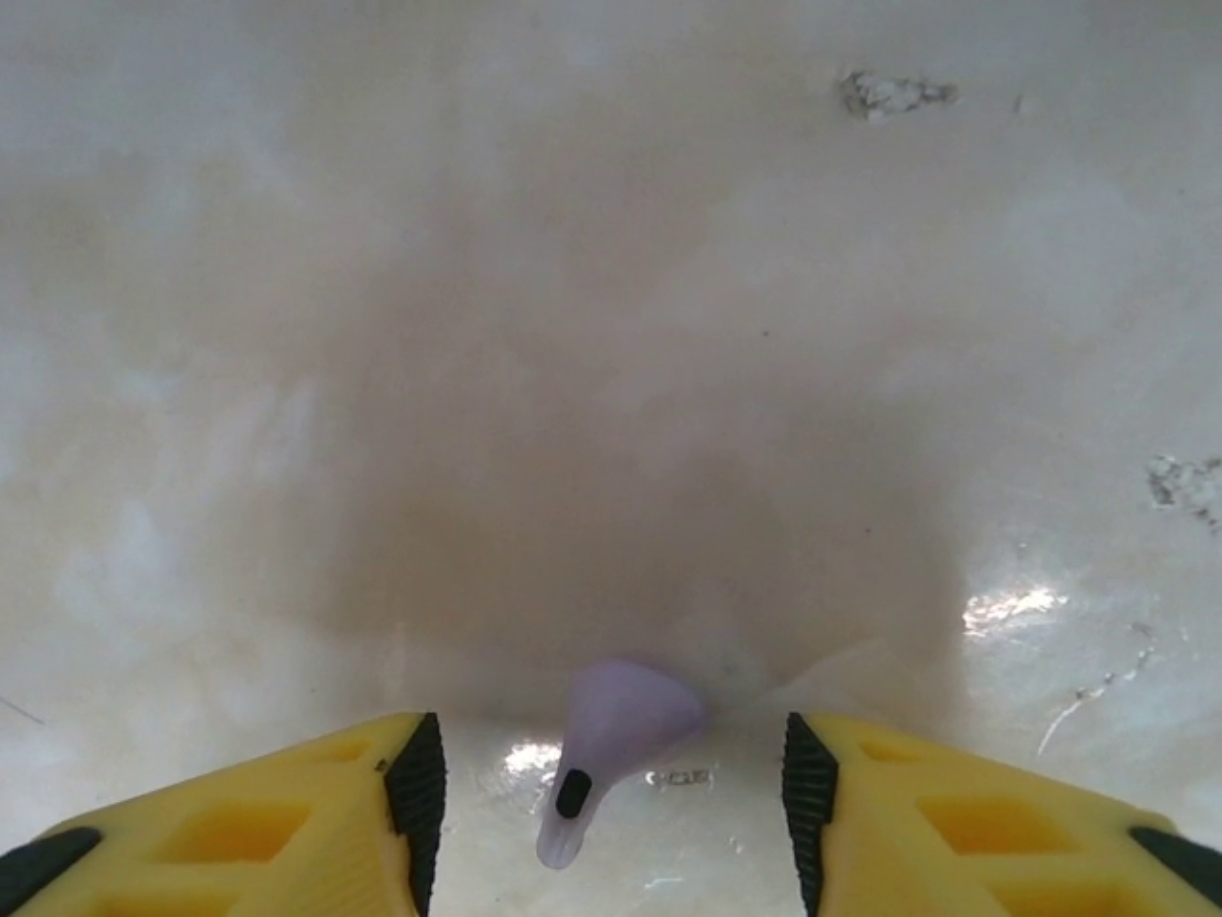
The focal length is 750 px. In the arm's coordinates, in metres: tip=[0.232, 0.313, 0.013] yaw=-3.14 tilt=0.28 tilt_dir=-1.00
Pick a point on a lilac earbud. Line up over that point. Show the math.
Lilac earbud: at (621, 736)
Where the gripper would land: (618, 743)
Error right in the image ≈ 0.000 m
Error up in the image ≈ 0.001 m
Image right, in the arm's axes = (cos(yaw), sin(yaw)) = (cos(-3.14), sin(-3.14)) = (-1.000, -0.002)
Image up, in the arm's axes = (-sin(yaw), cos(yaw)) = (0.002, -1.000)
Move = error right · image right + error up · image up = 0.000 · (-1.000, -0.002) + 0.001 · (0.002, -1.000) = (0.000, -0.001) m
Goal = tip + move = (0.232, 0.313) + (0.000, -0.001) = (0.232, 0.312) m
Distance to move = √(0.000² + (-0.001)²) = 0.001 m
Lined up already (within 0.02 m)? 0.001 < 0.02, so yes
